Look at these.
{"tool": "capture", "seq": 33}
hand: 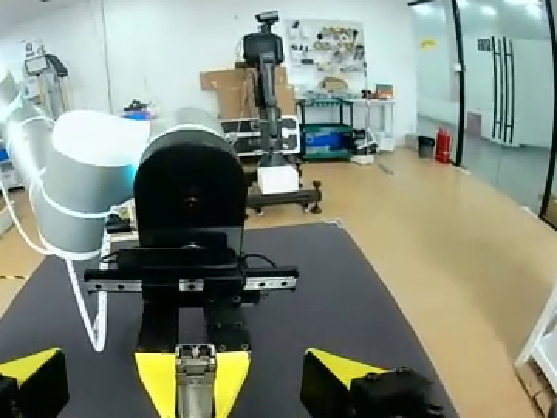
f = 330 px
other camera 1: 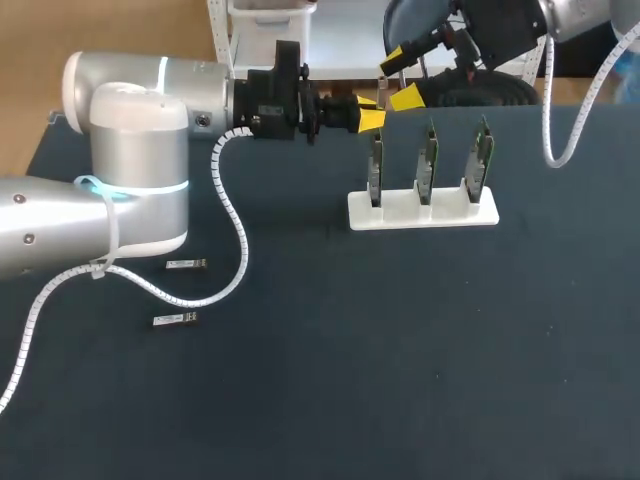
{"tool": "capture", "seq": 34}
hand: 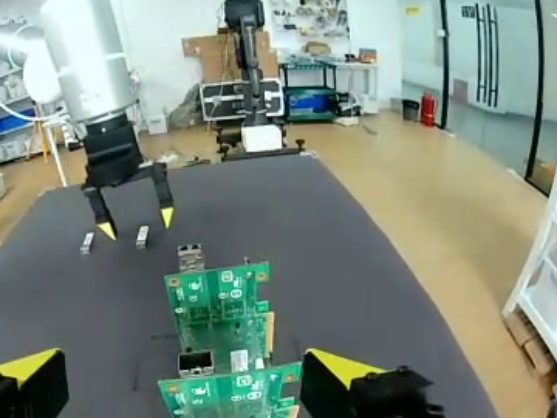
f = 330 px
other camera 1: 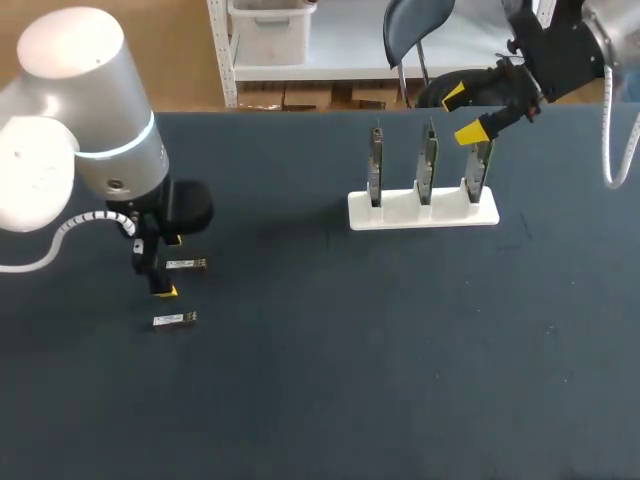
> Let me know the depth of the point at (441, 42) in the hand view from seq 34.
3.54 metres
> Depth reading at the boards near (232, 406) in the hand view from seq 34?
0.14 metres
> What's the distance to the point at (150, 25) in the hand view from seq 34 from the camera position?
3.31 metres
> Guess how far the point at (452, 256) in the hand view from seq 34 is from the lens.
1.65 metres
